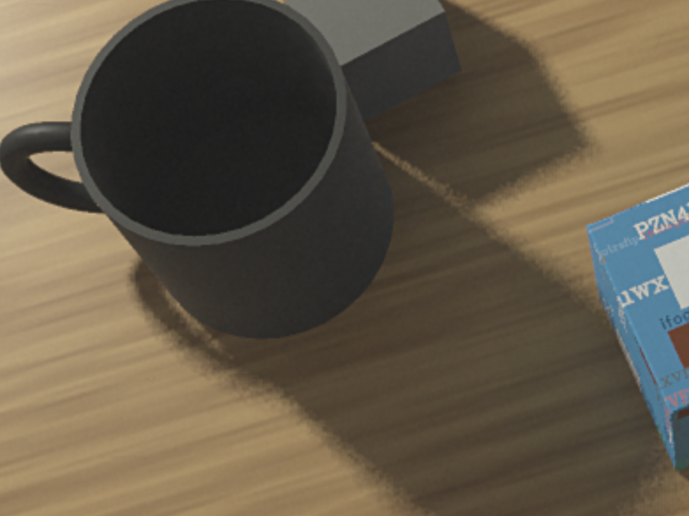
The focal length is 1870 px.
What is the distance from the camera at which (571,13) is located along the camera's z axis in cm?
67.1

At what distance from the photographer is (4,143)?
2.007 ft

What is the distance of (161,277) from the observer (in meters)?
0.62

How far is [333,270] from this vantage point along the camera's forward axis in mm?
617

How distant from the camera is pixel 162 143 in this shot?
656 mm

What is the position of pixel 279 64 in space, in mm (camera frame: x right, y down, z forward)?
(-22, -66, 634)

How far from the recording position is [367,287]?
648mm

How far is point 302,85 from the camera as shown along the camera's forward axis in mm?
645

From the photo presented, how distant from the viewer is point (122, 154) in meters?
0.63

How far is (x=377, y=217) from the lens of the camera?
63.0cm
